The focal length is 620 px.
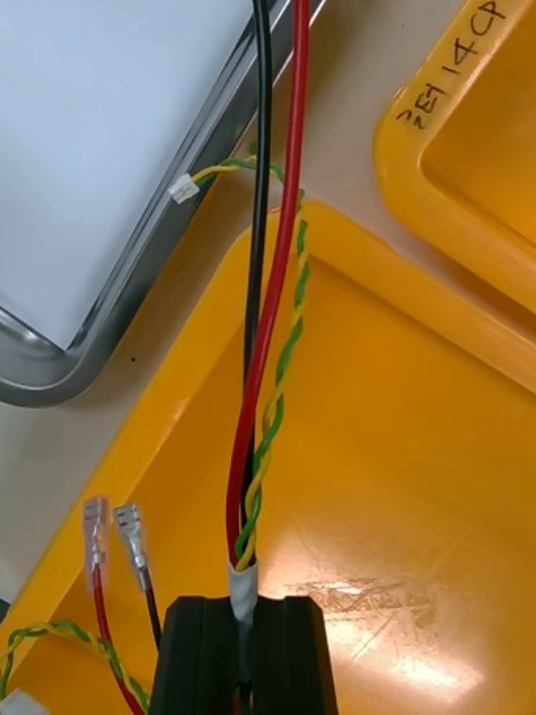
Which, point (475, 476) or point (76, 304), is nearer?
point (76, 304)

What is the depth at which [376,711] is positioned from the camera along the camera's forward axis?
36.5 centimetres

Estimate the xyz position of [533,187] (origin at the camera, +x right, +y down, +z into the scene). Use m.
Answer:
(0.108, -0.069, 0.251)

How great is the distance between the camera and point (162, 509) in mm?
319

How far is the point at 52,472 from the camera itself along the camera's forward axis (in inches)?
12.46

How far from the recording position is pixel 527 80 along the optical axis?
0.772ft

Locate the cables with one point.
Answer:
(260, 440)

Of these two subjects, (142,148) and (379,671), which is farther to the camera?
(379,671)

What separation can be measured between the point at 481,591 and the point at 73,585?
0.205m

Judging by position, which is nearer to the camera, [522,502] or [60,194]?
[60,194]

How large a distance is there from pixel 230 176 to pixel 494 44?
0.383 ft

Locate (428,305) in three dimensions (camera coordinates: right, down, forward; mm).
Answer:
(53, -17, 205)

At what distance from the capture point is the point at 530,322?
0.700ft

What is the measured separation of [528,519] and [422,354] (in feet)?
0.342

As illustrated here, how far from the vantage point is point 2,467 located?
1.040ft

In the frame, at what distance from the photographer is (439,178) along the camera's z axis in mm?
249

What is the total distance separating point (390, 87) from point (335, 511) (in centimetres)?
19.8

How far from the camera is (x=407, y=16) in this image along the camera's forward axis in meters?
0.231
